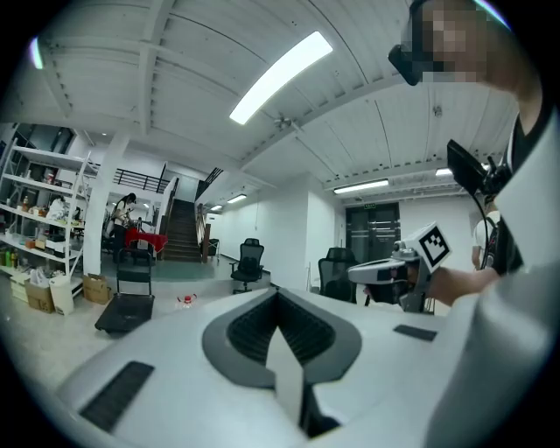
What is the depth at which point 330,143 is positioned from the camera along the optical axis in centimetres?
192.7

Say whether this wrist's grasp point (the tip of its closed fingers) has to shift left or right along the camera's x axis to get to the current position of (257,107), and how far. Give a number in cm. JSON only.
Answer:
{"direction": "left", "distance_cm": 22.2}

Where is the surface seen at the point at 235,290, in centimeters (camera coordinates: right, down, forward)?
(-88.7, 132.9, 245.2)

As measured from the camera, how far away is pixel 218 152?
7.665ft

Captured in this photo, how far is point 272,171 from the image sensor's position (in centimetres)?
306.5

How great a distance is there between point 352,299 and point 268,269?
7.862ft

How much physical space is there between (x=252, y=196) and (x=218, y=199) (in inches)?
83.92

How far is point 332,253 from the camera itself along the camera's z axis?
4.959ft

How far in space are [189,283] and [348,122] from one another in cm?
362.2

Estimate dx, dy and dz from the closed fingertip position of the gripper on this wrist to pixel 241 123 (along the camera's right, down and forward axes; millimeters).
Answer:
(-441, -1198, 1132)

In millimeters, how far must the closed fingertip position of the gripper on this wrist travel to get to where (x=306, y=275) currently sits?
2749

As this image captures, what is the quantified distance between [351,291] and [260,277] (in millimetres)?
1545

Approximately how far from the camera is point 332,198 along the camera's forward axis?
12.208ft

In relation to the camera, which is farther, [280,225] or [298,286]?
[280,225]

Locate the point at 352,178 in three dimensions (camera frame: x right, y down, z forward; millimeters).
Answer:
(1742, -1127, 2828)

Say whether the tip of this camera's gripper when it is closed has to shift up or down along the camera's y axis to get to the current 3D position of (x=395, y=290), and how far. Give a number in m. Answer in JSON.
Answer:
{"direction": "down", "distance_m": 0.061}

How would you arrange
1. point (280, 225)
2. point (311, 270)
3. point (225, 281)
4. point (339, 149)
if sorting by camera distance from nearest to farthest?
point (339, 149), point (225, 281), point (311, 270), point (280, 225)

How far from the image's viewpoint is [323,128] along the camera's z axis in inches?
64.09

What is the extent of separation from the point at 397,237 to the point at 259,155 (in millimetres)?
4512

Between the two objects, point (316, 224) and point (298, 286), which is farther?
point (316, 224)

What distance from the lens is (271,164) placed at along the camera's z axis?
8.921 feet

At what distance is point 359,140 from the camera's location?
171.5 cm

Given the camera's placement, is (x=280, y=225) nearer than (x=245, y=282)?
No

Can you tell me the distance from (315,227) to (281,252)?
1.007 m

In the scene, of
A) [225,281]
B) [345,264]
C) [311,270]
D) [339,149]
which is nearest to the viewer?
[345,264]

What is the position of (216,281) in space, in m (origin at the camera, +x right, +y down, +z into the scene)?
(-1.234, 1.110, 2.332)

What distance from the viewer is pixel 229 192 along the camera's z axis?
4660mm
